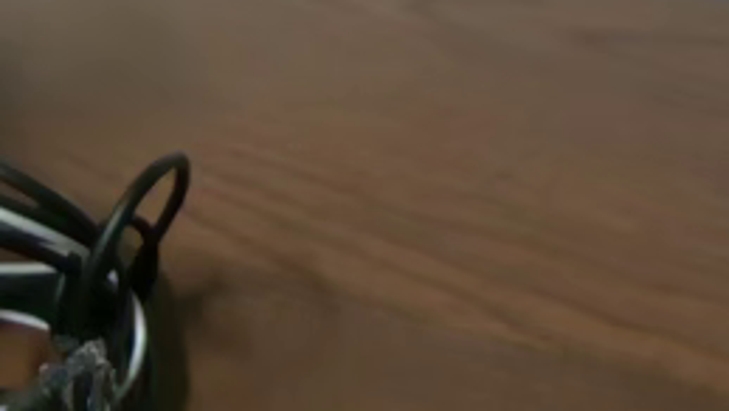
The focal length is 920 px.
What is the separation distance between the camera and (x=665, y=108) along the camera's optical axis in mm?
452

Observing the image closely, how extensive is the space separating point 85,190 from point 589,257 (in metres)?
0.207

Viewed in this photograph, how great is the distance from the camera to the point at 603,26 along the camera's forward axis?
1.718ft

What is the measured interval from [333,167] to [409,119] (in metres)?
0.051

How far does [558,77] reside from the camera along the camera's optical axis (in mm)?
475

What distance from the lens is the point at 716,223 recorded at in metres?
0.379

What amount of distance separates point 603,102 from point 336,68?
0.458ft

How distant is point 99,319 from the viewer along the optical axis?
0.300 meters

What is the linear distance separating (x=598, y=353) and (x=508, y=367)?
0.033 metres

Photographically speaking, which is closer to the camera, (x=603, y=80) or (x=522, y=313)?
(x=522, y=313)

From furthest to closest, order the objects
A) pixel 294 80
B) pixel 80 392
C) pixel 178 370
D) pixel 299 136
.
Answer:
pixel 294 80, pixel 299 136, pixel 178 370, pixel 80 392

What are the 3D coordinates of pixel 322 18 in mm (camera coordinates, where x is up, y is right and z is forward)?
(106, -23, 525)

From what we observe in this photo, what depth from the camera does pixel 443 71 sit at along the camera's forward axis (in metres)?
0.480

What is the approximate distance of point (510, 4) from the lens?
21.50 inches

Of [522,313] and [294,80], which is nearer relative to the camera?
[522,313]

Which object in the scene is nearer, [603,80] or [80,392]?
[80,392]

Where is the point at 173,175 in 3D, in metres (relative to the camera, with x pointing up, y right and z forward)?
(0.014, -0.078, 0.410)

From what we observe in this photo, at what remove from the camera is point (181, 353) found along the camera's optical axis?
0.332m

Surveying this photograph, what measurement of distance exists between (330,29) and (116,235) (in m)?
0.247

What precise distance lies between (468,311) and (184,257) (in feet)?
0.361

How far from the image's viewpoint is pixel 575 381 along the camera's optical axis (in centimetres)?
31.4

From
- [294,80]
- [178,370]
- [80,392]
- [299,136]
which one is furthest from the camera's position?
[294,80]

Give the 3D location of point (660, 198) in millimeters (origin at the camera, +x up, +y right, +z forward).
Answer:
(2, 131, 392)
